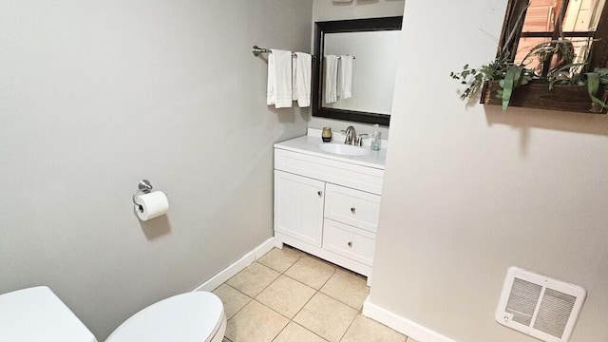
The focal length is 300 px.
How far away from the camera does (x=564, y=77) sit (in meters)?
1.01

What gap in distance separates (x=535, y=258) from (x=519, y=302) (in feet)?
0.72

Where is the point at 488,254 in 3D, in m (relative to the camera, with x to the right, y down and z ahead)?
(0.82, 0.37, 1.31)

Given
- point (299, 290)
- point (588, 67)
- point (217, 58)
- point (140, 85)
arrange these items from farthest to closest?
1. point (299, 290)
2. point (217, 58)
3. point (140, 85)
4. point (588, 67)

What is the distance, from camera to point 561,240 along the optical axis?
1.16 metres

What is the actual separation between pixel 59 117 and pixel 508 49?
5.46 feet

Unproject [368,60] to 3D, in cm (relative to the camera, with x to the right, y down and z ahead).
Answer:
(46, -79, 211)

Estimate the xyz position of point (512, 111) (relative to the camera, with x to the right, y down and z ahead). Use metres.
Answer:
(0.81, -0.23, 1.14)

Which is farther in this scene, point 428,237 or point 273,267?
point 273,267

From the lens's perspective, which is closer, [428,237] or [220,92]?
[428,237]

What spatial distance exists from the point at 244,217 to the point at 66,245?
104cm

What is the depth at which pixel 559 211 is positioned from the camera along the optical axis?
3.75 ft

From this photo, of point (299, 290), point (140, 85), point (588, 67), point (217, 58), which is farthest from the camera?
point (299, 290)

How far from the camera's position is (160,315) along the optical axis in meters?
1.24

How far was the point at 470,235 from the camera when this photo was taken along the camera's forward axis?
133 cm

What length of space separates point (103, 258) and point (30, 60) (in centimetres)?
83

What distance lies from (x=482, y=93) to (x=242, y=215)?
157 centimetres

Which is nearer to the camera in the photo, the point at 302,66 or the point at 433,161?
the point at 433,161

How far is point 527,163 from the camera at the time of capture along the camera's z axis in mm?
1161

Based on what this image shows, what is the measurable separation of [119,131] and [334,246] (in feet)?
4.85

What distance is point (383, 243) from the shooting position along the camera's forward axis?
1588 millimetres

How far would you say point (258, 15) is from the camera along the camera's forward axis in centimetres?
182

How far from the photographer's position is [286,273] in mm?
2121
